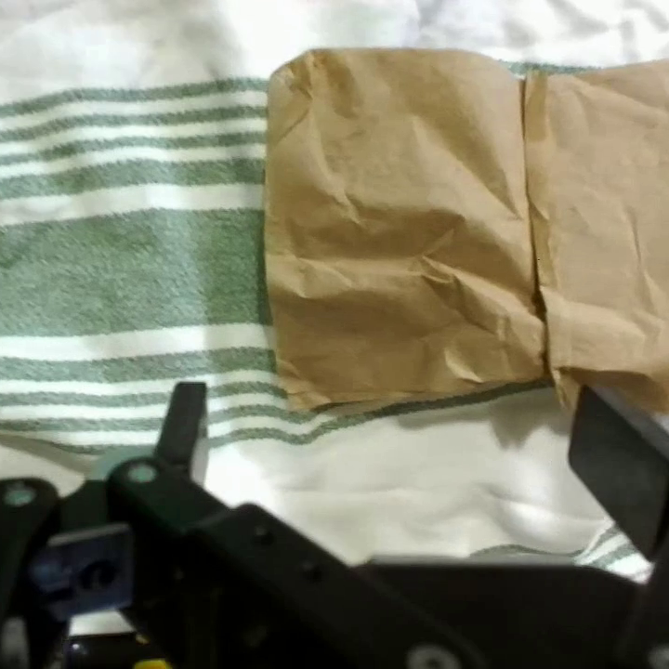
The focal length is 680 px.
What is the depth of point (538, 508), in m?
0.35
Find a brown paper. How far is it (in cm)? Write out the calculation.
Location: (640, 252)
Endpoints: (620, 68), (661, 412)
Size in the image = √((661 - 620)² + (412 - 68)²) = 346 px
Real size ≈ 15.7 cm
Depth = focal length · real size / size in the image = 680 · 15.7 / 346 = 30.9 cm
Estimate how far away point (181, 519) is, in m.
0.10
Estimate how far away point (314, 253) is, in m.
0.31
